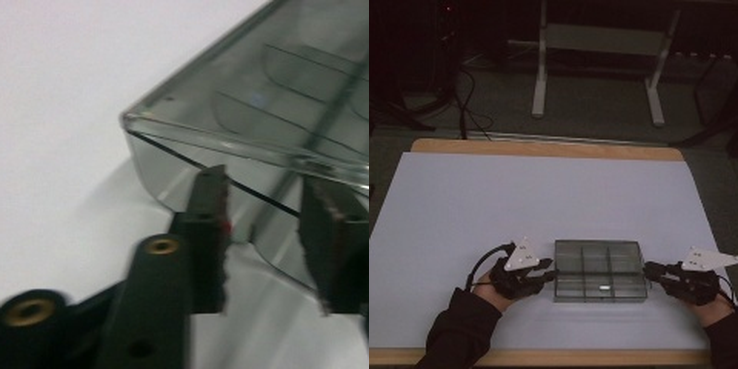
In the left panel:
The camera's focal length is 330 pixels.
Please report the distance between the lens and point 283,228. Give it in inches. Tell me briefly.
From the viewpoint of this photo, point 283,228 is 5.9 in away.
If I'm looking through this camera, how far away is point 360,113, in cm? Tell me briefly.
In this image, the depth of point 360,113 is roughly 19.6 cm.
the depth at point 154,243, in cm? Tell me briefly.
The distance between the lens and point 154,243 is 7.5 cm.
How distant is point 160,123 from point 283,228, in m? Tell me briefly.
Going straight from point 283,228 to point 160,123 covers 0.073 m.
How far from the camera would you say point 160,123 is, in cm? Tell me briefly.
The depth of point 160,123 is 13.3 cm.
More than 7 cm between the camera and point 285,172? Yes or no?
yes
